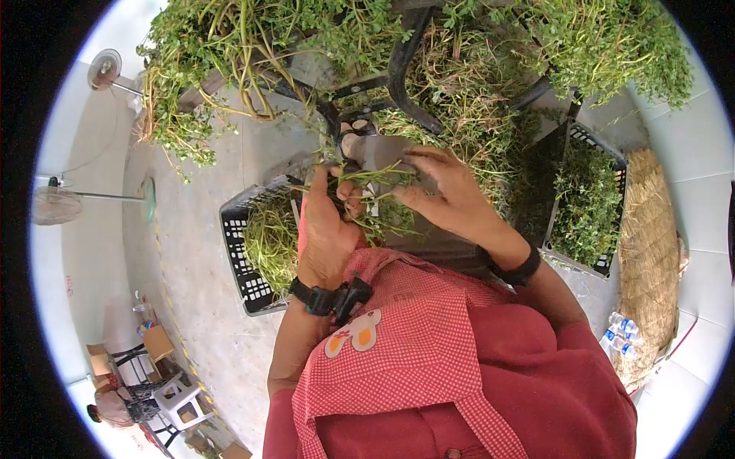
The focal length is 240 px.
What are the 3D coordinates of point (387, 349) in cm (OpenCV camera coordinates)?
(-0.1, 10.3, 19.2)

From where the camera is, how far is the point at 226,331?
108.4 centimetres

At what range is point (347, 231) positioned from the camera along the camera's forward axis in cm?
28.3

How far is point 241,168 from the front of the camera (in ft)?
3.530

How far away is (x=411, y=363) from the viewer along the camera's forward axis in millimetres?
178

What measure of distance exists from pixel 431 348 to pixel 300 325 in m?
0.161

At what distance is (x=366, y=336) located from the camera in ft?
0.697

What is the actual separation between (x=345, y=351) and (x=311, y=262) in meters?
0.113

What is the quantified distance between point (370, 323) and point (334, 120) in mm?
601

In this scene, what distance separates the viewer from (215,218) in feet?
3.605

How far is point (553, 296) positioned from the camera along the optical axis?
0.236 metres

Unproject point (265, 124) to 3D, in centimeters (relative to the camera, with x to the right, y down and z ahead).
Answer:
(-65.6, -58.3, 102.4)

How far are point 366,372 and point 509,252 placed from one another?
19.5 centimetres

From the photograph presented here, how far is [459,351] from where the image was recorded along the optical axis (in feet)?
0.588

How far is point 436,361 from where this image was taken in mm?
176

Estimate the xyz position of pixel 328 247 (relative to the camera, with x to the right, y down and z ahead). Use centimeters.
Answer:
(-7.1, 1.5, 26.8)
